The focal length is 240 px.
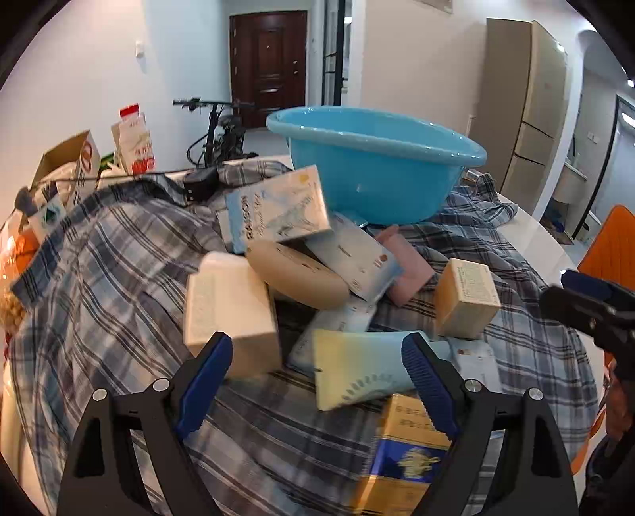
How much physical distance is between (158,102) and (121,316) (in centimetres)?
152.6

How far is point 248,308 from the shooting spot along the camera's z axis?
141mm

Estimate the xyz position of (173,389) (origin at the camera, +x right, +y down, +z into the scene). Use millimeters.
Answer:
(-49, 42, 65)

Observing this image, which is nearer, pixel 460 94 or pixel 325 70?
pixel 460 94

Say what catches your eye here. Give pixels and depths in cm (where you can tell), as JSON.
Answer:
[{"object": "gold-and-blue box", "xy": [405, 457], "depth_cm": 10.3}, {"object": "light-blue box", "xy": [278, 210], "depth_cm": 19.3}, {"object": "round beige case", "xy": [298, 278], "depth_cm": 14.3}, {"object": "orange chair", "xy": [611, 246]}, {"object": "cream box", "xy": [230, 314], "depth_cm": 13.7}, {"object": "open cardboard box", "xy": [72, 159]}]

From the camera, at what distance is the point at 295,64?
281.9 cm

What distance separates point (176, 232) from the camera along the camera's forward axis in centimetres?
23.9

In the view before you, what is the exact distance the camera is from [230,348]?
0.10 meters

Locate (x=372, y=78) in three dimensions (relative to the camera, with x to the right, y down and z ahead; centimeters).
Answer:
(34.2, -117.8, 114.6)

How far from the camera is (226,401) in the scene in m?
0.14

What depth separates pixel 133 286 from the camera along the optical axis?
0.615 feet

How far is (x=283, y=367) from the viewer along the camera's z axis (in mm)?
172

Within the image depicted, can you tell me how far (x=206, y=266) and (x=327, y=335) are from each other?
0.12m

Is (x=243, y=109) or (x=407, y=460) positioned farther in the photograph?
(x=243, y=109)

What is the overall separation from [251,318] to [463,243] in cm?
26.0

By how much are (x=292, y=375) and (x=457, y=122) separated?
78.60 inches

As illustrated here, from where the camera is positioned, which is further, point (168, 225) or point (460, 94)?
point (460, 94)

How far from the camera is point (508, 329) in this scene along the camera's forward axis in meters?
0.19
